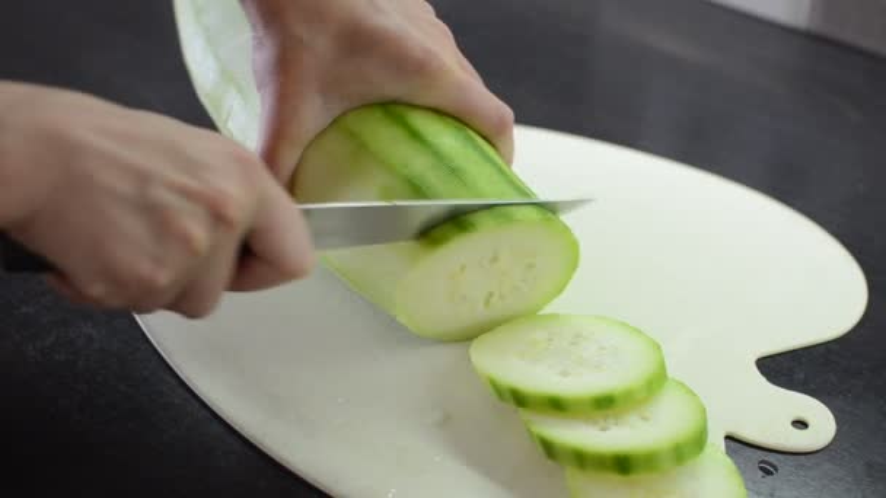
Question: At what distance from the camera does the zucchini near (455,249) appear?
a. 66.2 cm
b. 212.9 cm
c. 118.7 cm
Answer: a

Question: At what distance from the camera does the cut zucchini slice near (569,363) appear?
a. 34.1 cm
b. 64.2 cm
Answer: b

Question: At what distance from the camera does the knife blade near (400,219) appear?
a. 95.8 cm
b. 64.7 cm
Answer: b

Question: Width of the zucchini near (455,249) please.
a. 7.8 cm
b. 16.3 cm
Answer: a

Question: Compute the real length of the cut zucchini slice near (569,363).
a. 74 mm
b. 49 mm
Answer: a

